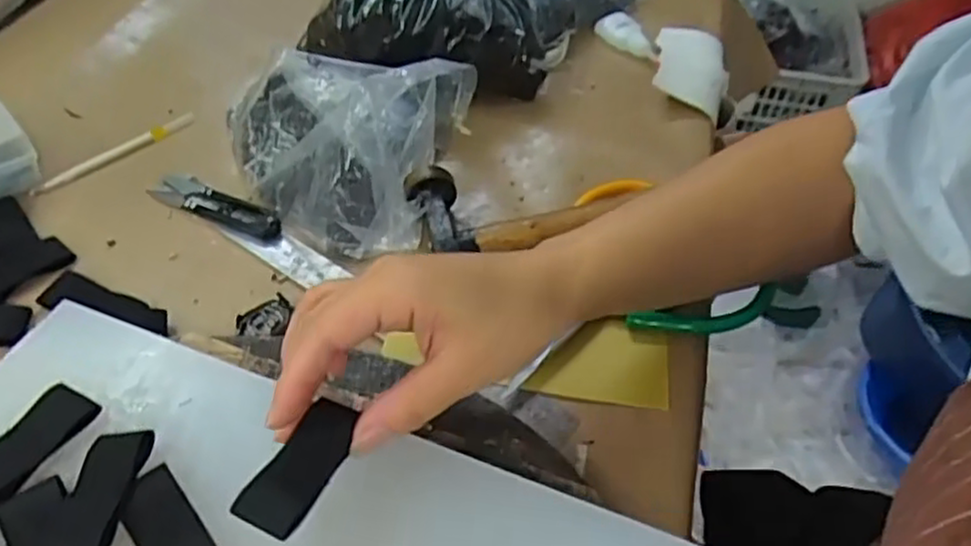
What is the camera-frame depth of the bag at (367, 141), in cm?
47.1
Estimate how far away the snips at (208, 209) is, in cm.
48.1
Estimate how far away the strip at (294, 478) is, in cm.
29.4
